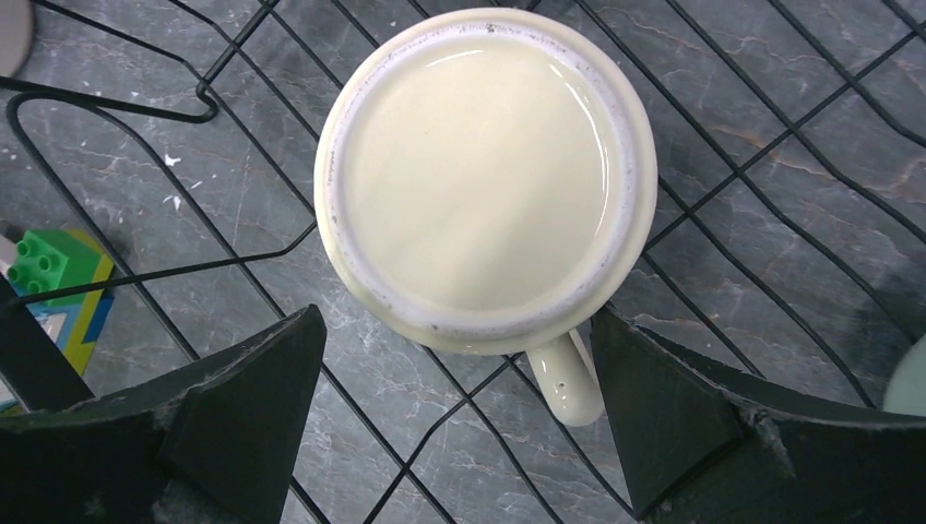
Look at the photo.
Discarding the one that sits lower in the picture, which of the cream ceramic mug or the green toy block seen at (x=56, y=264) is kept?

the cream ceramic mug

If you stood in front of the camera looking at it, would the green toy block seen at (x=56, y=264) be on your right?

yes

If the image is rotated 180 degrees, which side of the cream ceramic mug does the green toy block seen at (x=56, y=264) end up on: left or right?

right

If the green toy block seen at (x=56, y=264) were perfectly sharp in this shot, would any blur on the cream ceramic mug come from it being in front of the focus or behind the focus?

in front of the focus

